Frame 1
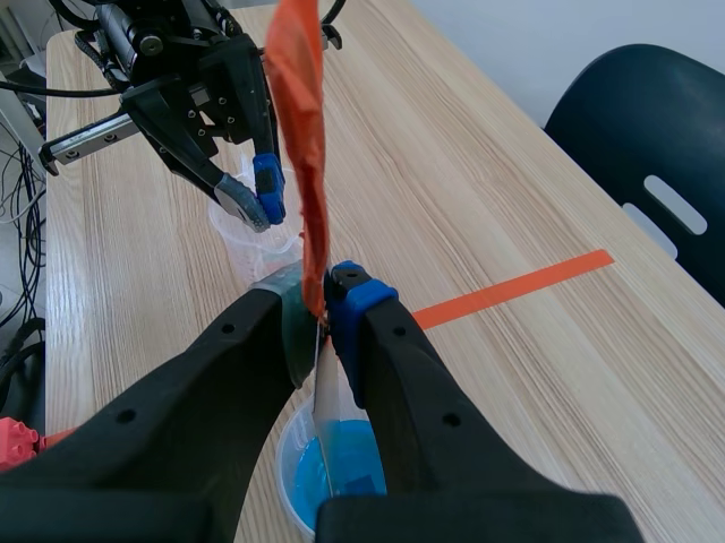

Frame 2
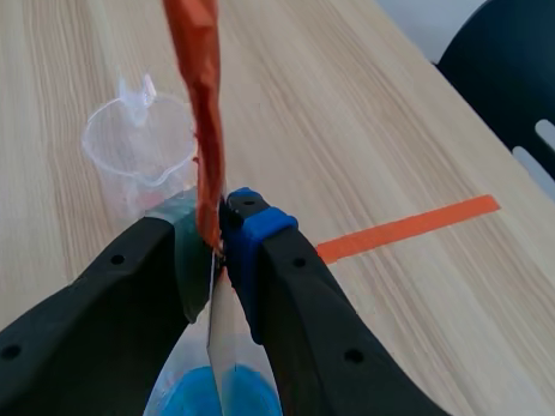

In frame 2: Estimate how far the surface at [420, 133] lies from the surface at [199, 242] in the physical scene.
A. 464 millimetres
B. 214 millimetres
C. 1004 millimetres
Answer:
A. 464 millimetres
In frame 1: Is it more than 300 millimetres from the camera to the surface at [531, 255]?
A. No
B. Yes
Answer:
B. Yes
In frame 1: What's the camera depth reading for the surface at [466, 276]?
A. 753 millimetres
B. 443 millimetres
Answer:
B. 443 millimetres
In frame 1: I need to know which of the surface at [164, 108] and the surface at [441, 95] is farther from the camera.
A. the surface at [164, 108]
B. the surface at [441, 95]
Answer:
B. the surface at [441, 95]
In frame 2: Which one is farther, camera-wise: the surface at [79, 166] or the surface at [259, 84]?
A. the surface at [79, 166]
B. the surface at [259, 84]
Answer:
B. the surface at [259, 84]
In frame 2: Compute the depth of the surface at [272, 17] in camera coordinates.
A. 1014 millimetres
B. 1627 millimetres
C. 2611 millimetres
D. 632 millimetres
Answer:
D. 632 millimetres
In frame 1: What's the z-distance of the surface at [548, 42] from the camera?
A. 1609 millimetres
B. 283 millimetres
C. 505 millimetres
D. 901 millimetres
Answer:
D. 901 millimetres
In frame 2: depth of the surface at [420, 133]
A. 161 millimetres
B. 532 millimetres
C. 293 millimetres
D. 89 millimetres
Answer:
B. 532 millimetres
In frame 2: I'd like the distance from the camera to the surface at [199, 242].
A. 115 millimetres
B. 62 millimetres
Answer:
A. 115 millimetres
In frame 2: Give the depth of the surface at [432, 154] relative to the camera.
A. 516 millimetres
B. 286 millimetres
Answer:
A. 516 millimetres
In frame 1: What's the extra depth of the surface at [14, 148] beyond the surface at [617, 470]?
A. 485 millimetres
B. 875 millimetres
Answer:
B. 875 millimetres
